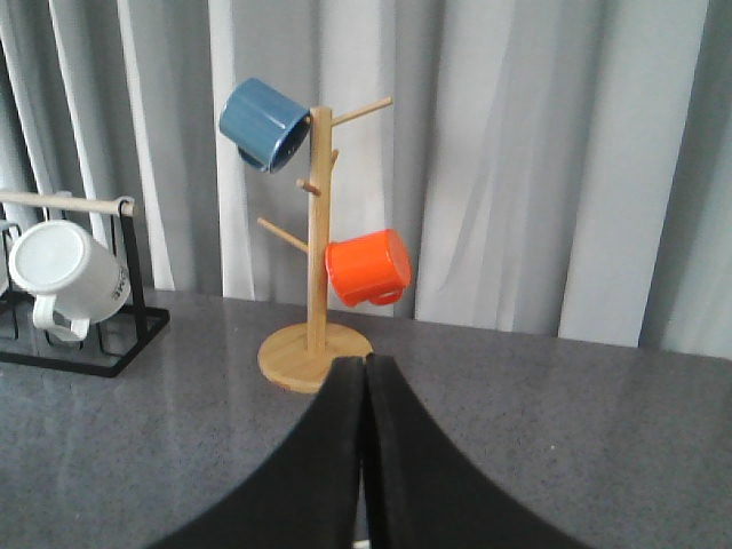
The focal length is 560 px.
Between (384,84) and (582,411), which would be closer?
(582,411)

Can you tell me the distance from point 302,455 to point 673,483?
0.545 m

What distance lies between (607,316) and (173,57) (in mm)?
619

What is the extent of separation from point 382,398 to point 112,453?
49.7 cm

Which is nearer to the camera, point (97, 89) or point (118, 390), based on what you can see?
point (118, 390)

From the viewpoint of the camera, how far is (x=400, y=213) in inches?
27.86

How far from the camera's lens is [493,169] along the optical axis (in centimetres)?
64.2

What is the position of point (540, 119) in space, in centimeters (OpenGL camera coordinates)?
(19.6, 15.6, -62.2)

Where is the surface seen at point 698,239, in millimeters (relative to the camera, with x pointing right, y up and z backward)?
(383, 25, -648)

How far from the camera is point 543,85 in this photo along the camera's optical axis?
60.7cm

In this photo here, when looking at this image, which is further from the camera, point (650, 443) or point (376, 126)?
point (376, 126)

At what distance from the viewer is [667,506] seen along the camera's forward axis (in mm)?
483

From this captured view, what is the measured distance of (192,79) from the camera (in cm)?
70.9

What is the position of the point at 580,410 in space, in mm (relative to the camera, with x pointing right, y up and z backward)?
(229, -156, -594)

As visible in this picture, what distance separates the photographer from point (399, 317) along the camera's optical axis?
75.4cm

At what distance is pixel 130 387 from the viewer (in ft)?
1.958

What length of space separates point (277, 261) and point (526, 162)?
0.354m

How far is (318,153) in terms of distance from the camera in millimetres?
557

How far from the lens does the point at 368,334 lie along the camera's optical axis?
0.712 m

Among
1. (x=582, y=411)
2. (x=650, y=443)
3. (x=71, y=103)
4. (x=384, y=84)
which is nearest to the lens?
(x=650, y=443)

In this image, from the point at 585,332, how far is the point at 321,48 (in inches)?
18.66

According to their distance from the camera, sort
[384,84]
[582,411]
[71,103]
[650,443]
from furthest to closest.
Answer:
[71,103], [384,84], [582,411], [650,443]

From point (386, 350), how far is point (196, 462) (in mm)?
259
